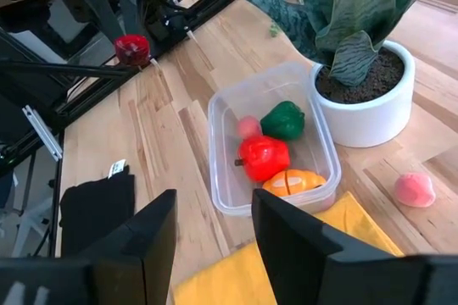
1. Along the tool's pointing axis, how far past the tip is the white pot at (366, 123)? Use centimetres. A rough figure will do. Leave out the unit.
17
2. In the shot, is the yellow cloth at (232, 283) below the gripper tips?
yes
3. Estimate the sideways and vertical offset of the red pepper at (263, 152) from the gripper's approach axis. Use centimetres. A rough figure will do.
right: 7; down: 5
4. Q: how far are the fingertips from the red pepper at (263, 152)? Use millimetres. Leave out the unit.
221
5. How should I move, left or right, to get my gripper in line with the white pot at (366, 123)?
right
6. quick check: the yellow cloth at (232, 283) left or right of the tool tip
right
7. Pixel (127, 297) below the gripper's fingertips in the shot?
yes
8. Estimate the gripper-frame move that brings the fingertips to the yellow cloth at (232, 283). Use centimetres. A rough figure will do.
right: 3; down: 18; forward: 13
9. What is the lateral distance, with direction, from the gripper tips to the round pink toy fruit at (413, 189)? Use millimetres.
right: 192
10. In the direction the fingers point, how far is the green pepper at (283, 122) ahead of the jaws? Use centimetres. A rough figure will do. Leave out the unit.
23
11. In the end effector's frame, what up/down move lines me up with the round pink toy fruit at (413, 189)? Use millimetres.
down: 63
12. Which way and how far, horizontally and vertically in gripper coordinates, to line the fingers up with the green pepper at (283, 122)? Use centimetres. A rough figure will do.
right: 10; down: 3
